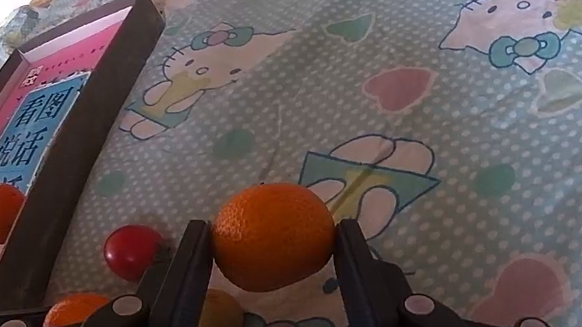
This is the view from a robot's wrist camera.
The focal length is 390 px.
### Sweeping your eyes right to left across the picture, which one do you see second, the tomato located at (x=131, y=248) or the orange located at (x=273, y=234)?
the tomato

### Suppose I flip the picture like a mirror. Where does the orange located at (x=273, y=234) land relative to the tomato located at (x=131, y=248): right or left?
left

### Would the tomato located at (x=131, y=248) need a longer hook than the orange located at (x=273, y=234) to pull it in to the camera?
yes

